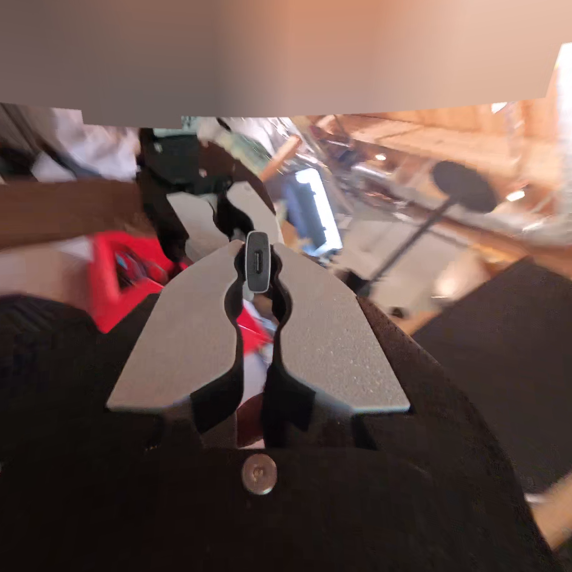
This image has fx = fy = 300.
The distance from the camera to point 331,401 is 0.069 m.
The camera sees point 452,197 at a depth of 1.802 m.
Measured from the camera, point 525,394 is 0.530 m away.
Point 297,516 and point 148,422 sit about 0.033 m from each other.
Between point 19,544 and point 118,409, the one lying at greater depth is point 118,409.
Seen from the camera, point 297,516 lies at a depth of 0.048 m.
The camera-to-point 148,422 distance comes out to 0.061 m.
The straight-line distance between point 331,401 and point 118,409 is 0.045 m.
